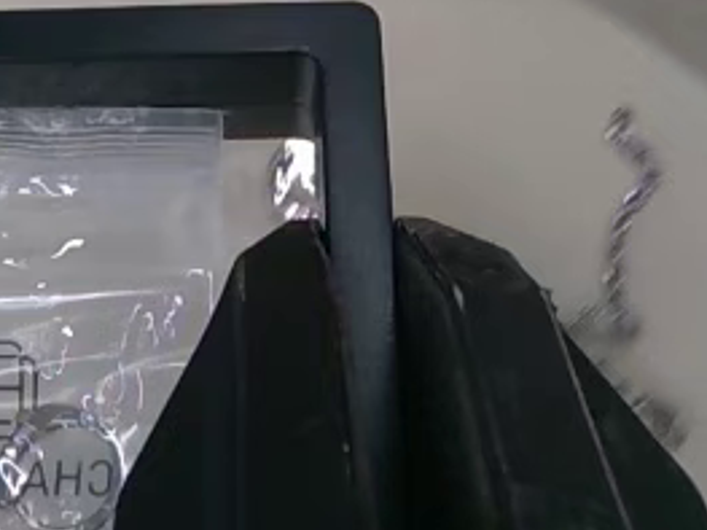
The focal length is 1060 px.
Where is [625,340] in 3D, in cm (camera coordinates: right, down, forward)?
(4.2, 1.1, 17.3)

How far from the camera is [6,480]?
97 mm

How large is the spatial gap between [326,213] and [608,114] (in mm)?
103

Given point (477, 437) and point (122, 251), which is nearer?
point (477, 437)

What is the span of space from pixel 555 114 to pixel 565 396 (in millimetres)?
126

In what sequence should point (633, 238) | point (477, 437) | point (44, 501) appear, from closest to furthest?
1. point (477, 437)
2. point (44, 501)
3. point (633, 238)

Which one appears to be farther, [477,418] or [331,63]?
[331,63]

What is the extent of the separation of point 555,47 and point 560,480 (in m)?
0.14

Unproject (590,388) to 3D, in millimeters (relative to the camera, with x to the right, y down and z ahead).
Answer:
(15, 8, 73)

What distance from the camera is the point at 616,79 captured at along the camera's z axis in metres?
0.19

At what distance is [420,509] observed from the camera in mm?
81

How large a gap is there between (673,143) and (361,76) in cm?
9.6

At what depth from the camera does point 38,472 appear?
3.82 inches

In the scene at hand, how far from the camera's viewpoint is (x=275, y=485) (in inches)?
2.47

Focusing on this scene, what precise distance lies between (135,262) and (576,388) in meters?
0.05

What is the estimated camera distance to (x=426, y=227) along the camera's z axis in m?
0.10

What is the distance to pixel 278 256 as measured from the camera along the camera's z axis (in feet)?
0.28

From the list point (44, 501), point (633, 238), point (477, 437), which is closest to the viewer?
point (477, 437)

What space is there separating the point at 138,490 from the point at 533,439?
25 millimetres

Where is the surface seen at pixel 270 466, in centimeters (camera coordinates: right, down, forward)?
(-0.5, 1.2, 6.4)

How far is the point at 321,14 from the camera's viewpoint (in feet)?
0.35

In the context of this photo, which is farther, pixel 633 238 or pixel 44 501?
pixel 633 238

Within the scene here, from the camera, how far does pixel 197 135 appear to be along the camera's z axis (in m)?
0.11
